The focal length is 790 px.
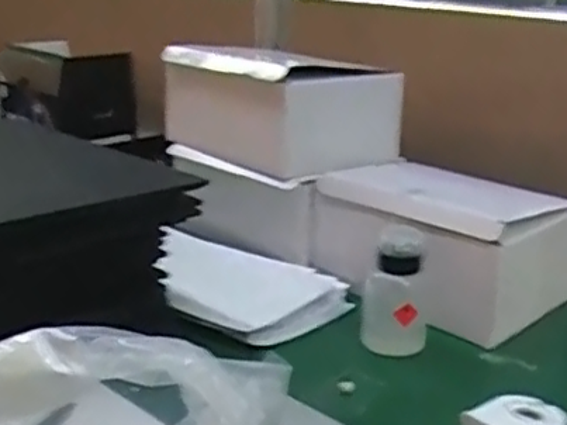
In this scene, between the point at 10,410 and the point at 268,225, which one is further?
the point at 268,225

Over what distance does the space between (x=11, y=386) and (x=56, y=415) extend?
178 millimetres

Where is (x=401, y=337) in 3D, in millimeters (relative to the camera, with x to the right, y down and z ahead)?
(113, 119, 752)

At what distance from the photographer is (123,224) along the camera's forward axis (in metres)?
0.691

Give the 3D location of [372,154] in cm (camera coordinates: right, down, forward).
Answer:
(11.1, -7.3, 98.4)

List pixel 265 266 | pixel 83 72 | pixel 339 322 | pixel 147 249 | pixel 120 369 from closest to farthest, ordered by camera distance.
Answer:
pixel 120 369 < pixel 147 249 < pixel 339 322 < pixel 265 266 < pixel 83 72

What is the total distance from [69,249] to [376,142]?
44.5cm

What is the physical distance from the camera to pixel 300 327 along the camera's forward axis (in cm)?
80.2

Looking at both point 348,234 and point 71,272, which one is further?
point 348,234

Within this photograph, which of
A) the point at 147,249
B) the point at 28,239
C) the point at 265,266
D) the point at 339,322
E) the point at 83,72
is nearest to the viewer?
the point at 28,239

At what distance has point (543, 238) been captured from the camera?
0.795 metres

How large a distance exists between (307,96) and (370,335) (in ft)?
0.866

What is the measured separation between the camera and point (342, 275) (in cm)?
90.4

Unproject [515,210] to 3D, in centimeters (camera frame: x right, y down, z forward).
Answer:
(22.8, -0.2, 77.3)

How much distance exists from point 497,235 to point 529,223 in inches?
1.99

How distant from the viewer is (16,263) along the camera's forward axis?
62.6cm

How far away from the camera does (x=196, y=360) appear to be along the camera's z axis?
0.468m

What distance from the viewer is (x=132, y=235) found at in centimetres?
70.6

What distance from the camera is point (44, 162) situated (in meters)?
0.957

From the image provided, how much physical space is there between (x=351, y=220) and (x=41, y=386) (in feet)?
1.517

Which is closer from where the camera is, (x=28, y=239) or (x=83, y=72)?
(x=28, y=239)

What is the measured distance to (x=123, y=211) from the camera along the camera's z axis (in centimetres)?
68.7

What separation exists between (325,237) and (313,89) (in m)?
0.166
